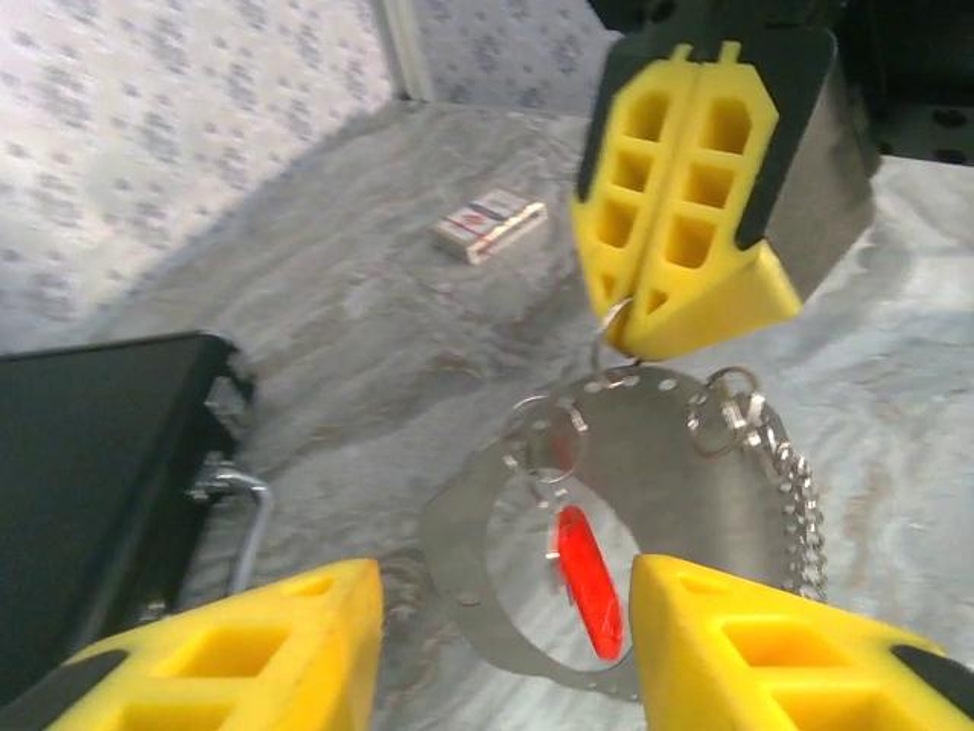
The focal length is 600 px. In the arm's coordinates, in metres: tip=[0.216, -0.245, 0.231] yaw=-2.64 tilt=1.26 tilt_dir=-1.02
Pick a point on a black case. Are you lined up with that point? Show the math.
Black case: pixel (113, 427)
Going straight down, the gripper lands: below the picture
Gap right in the picture ≈ -0.259 m
Gap up in the picture ≈ 0.187 m
Picture right, in the arm's axes = (cos(yaw), sin(yaw)) = (cos(-2.64), sin(-2.64)) = (-0.877, -0.481)
Picture up, in the arm's axes = (-sin(yaw), cos(yaw)) = (0.481, -0.877)
Move = gap right * picture right + gap up * picture up = -0.259 * (-0.877, -0.481) + 0.187 * (0.481, -0.877) = (0.317, -0.039) m
Goal = tip + move = (0.216, -0.245) + (0.317, -0.039) = (0.533, -0.284) m
Length of the move = sqrt(0.317^2 + (-0.039)^2) = 0.319 m
Lined up (within 0.02 m)? 0.319 >= 0.02, so no
